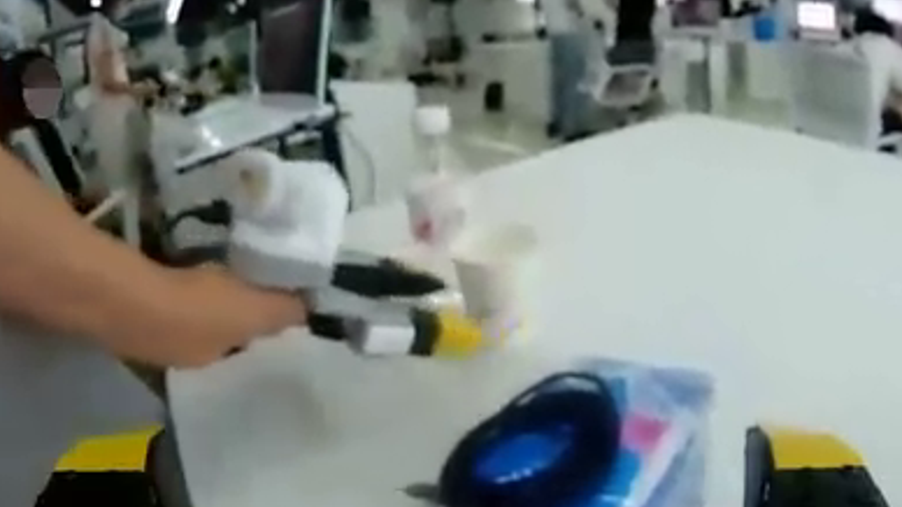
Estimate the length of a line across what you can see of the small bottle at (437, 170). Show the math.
Actual size ~ 12.0 cm
Opposite edges: (437, 105), (437, 247)
Apparent size = 247 - 105 = 142 px
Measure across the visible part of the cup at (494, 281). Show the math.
Actual size ~ 5.6 cm
Opposite edges: (459, 281), (533, 281)
Apparent size = 533 - 459 = 74 px
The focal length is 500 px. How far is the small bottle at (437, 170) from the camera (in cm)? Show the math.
Depth = focal length * actual size / apparent size = 500 * 12.0 / 142 = 42.3 cm
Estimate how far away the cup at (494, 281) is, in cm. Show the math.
Depth = focal length * actual size / apparent size = 500 * 5.6 / 74 = 37.8 cm
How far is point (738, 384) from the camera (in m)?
0.296
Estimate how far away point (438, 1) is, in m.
4.915
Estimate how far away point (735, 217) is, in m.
0.552
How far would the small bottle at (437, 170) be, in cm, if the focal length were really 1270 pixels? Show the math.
Depth = focal length * actual size / apparent size = 1270 * 12.0 / 142 = 107.3 cm
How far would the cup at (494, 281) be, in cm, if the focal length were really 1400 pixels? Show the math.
Depth = focal length * actual size / apparent size = 1400 * 5.6 / 74 = 105.9 cm
